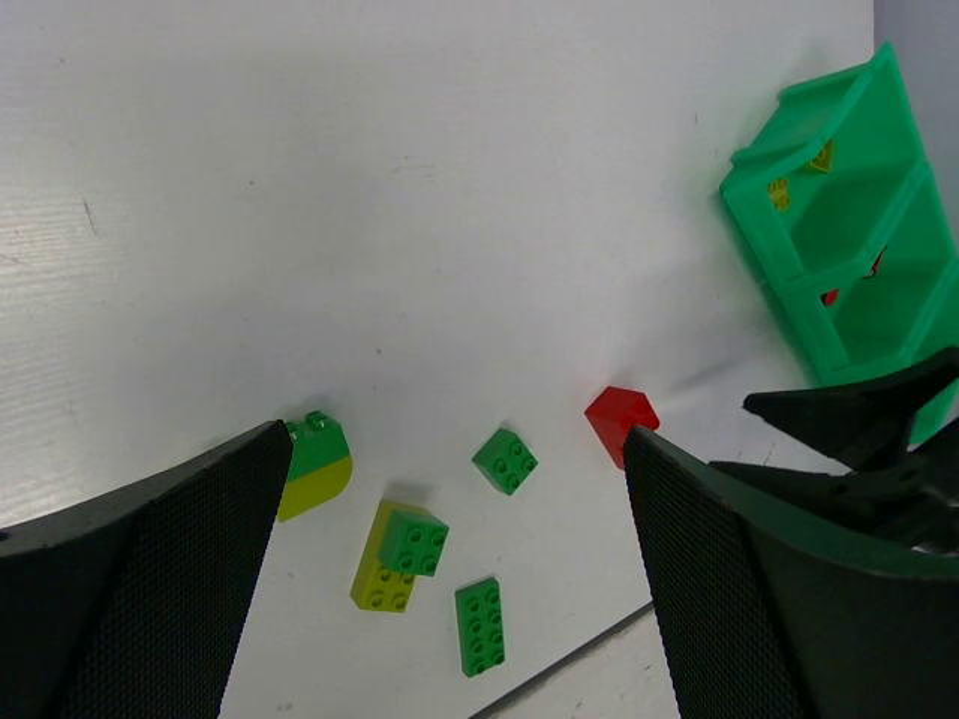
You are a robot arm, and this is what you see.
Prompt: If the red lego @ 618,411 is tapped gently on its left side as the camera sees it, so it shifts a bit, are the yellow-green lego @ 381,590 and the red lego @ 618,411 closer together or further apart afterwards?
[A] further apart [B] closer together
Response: A

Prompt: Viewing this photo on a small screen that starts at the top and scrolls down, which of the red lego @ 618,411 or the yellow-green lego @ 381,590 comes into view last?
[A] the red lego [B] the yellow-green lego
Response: B

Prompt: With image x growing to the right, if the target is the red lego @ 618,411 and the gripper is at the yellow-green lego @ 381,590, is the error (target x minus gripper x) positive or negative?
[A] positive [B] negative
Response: A

